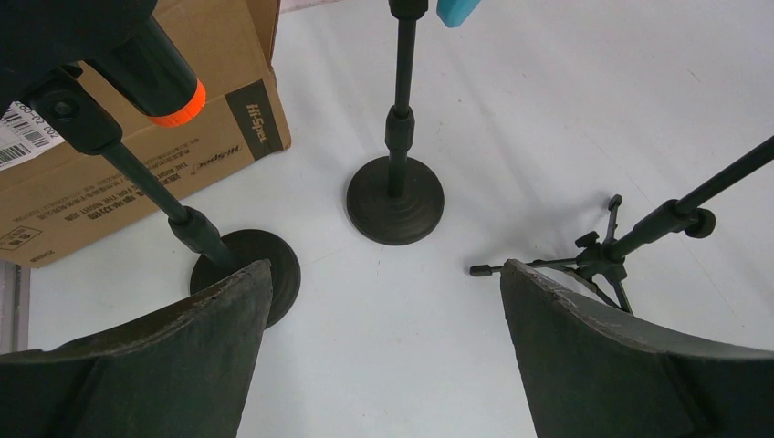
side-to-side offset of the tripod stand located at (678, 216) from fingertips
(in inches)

Right: 7.9 inches.

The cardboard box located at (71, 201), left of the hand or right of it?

Left.

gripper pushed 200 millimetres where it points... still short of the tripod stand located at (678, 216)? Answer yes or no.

No.

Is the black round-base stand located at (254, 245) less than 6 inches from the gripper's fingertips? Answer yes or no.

No.

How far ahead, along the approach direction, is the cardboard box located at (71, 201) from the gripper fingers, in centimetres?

15.8 centimetres.

